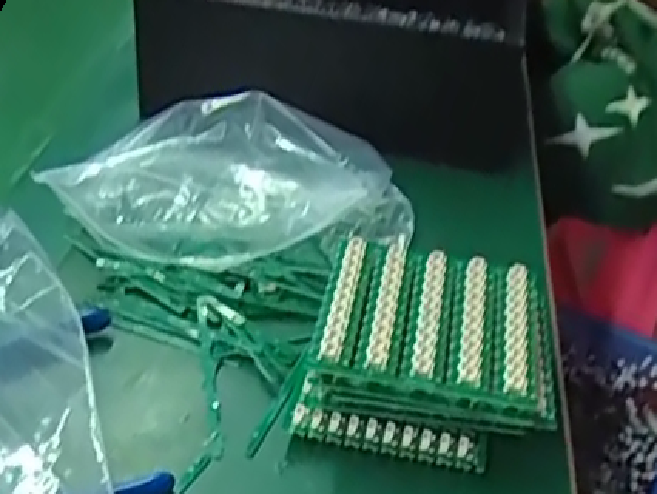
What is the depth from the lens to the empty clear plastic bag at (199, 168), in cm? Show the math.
Edges: (62, 204), (384, 161)
Real size across the view ~ 16.5 cm
Size in the image = sqrt((384 - 62)**2 + (204 - 161)**2) = 325 px
Focal length ~ 890 px
Depth = focal length * real size / size in the image = 890 * 16.5 / 325 = 45.2 cm
